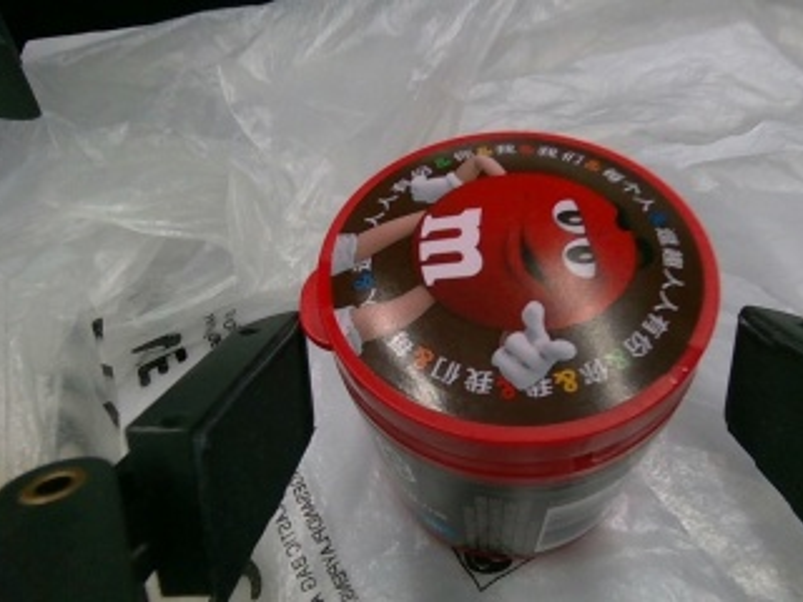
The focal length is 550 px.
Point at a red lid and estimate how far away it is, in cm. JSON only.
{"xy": [508, 294], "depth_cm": 7.9}
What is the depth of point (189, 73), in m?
0.144
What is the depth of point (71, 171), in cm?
13.9
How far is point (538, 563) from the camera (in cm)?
12.7
